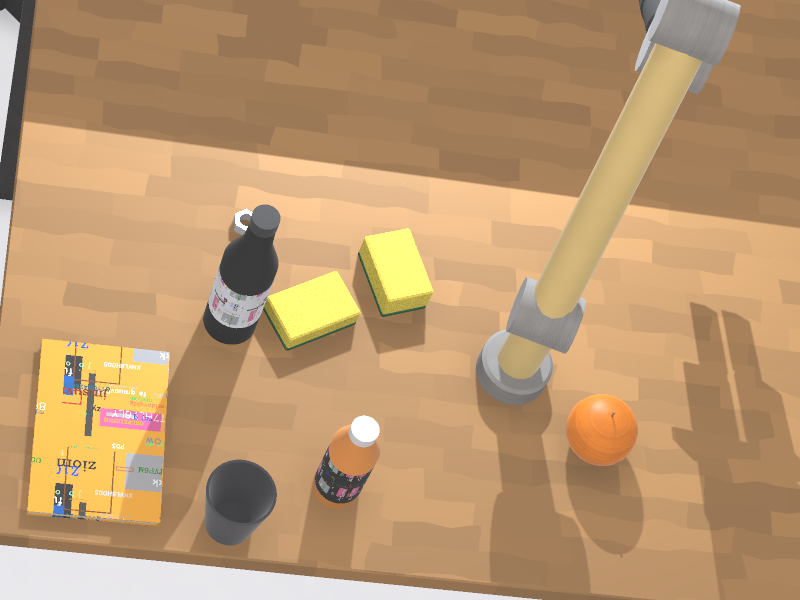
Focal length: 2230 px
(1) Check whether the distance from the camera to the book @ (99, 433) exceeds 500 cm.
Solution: no
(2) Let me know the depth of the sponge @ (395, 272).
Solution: about 252 cm
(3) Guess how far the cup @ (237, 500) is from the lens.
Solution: about 237 cm
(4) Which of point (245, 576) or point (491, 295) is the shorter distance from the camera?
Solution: point (491, 295)
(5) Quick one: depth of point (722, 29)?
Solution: about 210 cm
